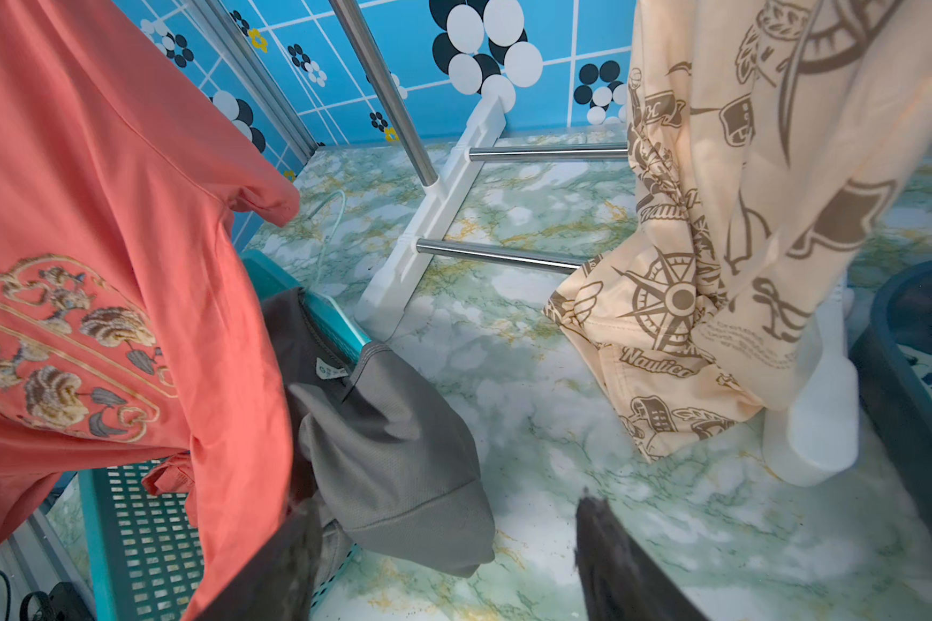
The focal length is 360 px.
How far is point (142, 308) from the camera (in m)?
0.232
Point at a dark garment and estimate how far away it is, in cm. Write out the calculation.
Location: (384, 440)
Opposite edges: (311, 466), (443, 398)
Size in pixels = √((443 − 311)² + (466 − 398)²) = 148 px
True size ≈ 8.9 cm
Depth = focal length × true size ÷ size in pixels = 360 × 8.9 ÷ 148 = 21.6 cm
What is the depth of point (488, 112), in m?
0.531
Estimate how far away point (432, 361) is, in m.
0.391
